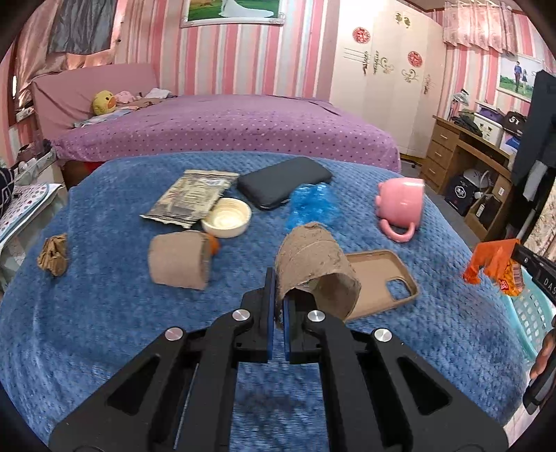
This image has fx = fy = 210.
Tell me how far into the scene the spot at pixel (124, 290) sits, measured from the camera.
6.5 in
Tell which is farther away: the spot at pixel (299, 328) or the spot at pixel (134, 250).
the spot at pixel (134, 250)
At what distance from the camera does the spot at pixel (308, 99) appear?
88.5 in
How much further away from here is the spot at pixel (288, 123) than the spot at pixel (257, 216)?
24.6 in
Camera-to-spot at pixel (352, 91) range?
76.4 in
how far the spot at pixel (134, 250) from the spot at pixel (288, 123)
34.5 in
